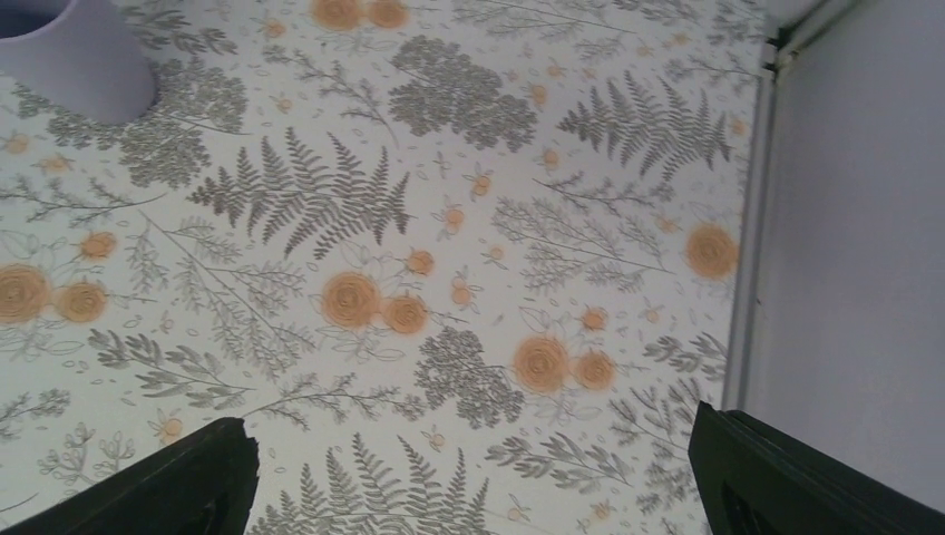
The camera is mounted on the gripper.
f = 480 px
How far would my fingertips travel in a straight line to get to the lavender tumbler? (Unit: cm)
32.0 centimetres
